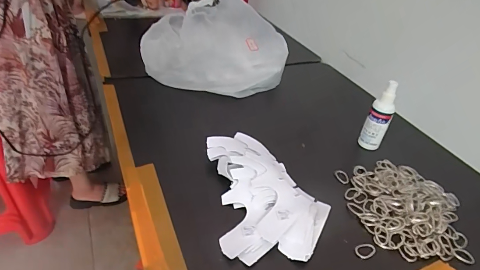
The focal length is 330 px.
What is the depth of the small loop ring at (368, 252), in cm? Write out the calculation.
Endpoints: (354, 251), (376, 251)
Real size: about 2.9 cm
Size in pixels = 376 - 354 = 22 px
Distance from the camera = focal length * real size / size in pixels = 330 * 2.9 / 22 = 43.5 cm
